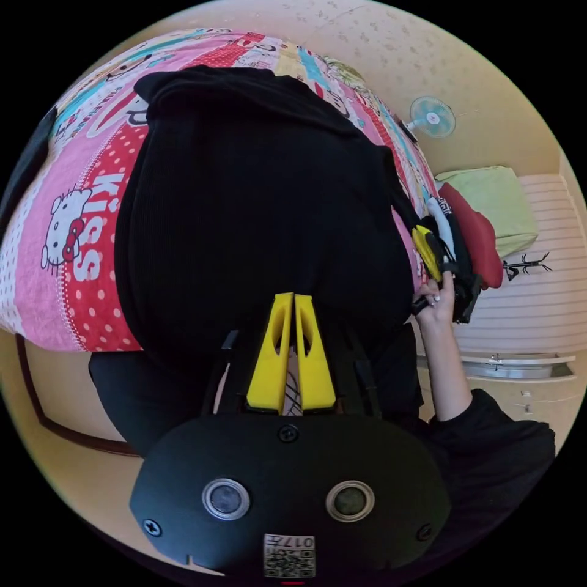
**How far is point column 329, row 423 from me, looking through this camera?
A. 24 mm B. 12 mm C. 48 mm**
C. 48 mm

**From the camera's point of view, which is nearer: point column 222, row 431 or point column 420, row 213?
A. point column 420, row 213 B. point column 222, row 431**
B. point column 222, row 431

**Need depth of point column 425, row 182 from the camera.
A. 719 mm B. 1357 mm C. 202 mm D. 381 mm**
A. 719 mm

